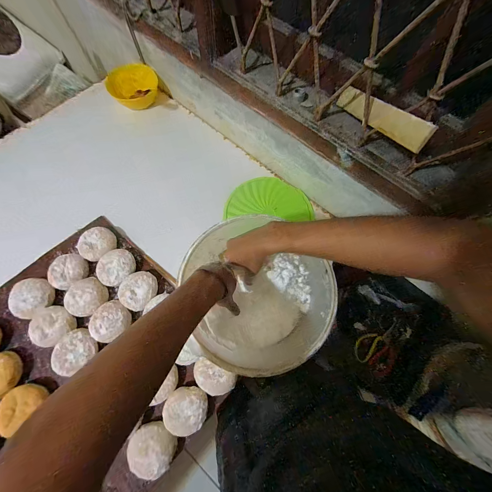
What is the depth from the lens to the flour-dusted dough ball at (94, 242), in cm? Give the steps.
Opposite edges: (79, 254), (112, 231)
Actual span across the view ~ 10.3 cm
Span in the image = sqrt((112 - 79)**2 + (254 - 231)**2) = 40 px
Focal length ~ 230 px
Distance = focal length * actual span / span in the image = 230 * 10.3 / 40 = 59.2 cm
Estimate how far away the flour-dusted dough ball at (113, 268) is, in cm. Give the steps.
Opposite edges: (99, 280), (131, 253)
Actual span across the view ~ 10.5 cm
Span in the image = sqrt((131 - 99)**2 + (280 - 253)**2) = 42 px
Distance = focal length * actual span / span in the image = 230 * 10.5 / 42 = 57.5 cm
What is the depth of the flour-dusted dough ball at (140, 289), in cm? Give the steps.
Opposite edges: (151, 273), (123, 306)
Actual span across the view ~ 10.4 cm
Span in the image = sqrt((151 - 123)**2 + (306 - 273)**2) = 43 px
Distance = focal length * actual span / span in the image = 230 * 10.4 / 43 = 55.6 cm
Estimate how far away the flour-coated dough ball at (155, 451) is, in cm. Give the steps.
Opposite edges: (151, 421), (151, 481)
Actual span across the view ~ 11.7 cm
Span in the image = 481 - 421 = 60 px
Distance = focal length * actual span / span in the image = 230 * 11.7 / 60 = 44.9 cm
